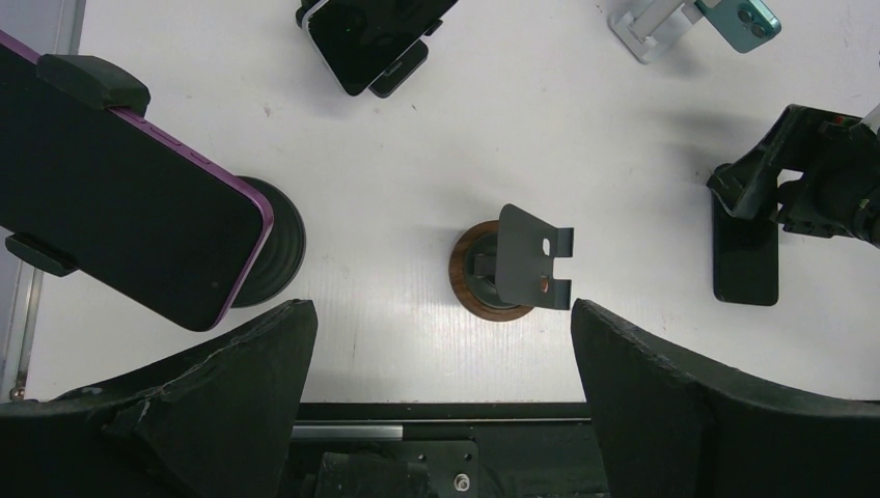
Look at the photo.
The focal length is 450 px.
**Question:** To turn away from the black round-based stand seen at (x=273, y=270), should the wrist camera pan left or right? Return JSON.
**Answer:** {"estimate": "right"}

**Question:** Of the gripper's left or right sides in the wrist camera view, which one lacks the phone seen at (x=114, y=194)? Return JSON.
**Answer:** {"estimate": "right"}

